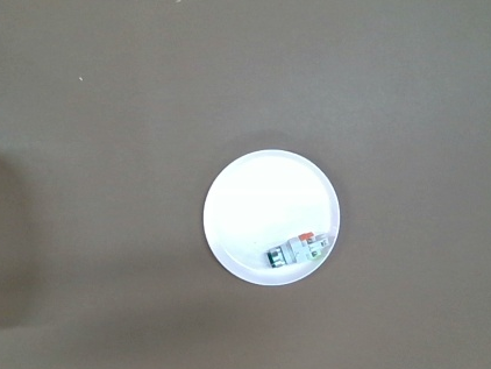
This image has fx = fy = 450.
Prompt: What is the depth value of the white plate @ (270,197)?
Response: Estimated at 61.6 cm.

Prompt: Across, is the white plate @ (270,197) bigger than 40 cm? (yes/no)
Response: no

